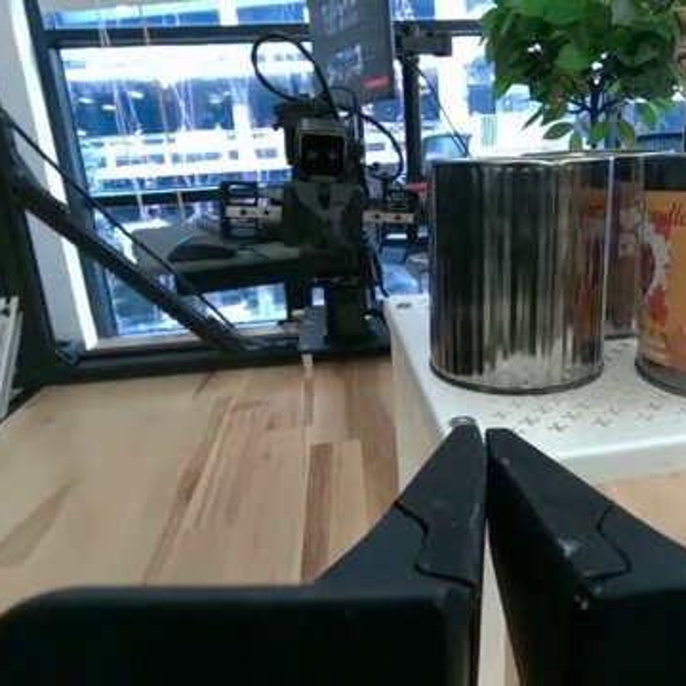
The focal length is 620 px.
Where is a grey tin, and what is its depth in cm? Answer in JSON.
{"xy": [517, 208], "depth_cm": 22.0}
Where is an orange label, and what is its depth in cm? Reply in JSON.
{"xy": [685, 231], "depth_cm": 22.1}
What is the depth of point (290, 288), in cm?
119.7
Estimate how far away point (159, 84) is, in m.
3.184
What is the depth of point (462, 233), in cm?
23.3
